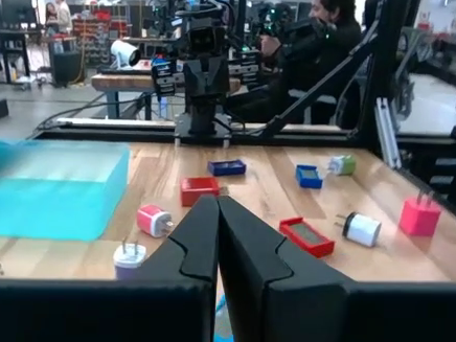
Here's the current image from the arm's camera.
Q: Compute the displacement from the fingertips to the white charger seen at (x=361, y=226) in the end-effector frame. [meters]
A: right 0.204; down 0.163; forward 0.262
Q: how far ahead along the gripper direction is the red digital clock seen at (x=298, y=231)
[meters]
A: 0.272
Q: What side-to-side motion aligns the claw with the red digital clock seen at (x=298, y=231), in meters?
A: right 0.132
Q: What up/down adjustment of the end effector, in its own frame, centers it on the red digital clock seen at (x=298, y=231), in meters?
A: down 0.177
